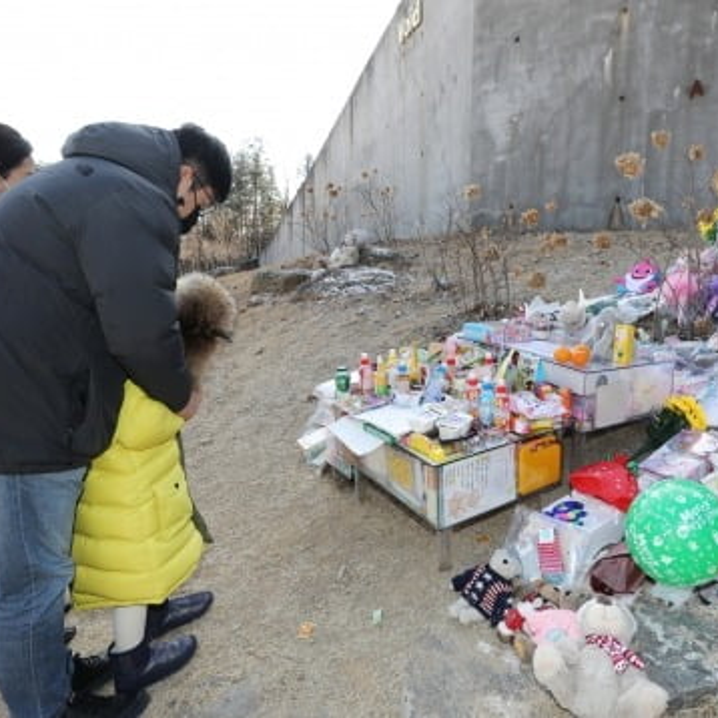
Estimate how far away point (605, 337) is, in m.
2.459
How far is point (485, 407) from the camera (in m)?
2.195
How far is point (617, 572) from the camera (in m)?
1.792
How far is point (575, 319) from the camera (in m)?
2.865
